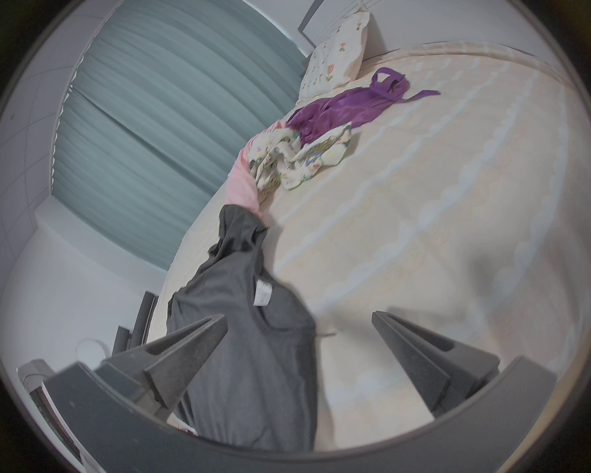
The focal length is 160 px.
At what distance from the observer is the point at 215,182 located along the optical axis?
1.543m

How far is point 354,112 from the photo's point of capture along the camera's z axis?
0.802 ft

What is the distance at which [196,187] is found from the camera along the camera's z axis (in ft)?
4.992

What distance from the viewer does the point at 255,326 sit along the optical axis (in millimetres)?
172

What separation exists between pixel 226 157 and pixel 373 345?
1.733m

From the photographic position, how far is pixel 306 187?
26.6cm

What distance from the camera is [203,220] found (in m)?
0.941

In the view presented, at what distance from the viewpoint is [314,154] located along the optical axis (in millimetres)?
258

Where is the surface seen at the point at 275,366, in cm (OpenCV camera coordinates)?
(-1.8, 12.5, 12.7)

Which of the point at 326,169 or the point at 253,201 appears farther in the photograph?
the point at 253,201

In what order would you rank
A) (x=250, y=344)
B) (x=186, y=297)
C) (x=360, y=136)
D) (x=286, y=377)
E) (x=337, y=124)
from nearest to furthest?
(x=286, y=377), (x=250, y=344), (x=360, y=136), (x=337, y=124), (x=186, y=297)

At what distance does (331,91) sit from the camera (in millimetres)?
509

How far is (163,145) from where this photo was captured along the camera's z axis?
114.9 centimetres

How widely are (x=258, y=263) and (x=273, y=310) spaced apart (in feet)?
0.236

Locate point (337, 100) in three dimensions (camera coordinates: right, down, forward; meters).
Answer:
(0.088, -0.279, 0.260)

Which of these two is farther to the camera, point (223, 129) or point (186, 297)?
point (223, 129)

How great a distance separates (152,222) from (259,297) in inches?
90.98

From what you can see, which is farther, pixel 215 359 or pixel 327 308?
pixel 215 359

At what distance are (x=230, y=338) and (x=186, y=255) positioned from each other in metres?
0.807

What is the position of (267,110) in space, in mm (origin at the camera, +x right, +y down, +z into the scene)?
(-246, -1151, 1207)

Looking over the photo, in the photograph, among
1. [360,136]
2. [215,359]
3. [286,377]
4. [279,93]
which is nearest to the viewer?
[286,377]

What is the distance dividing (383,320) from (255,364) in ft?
0.478

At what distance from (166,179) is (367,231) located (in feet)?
6.535
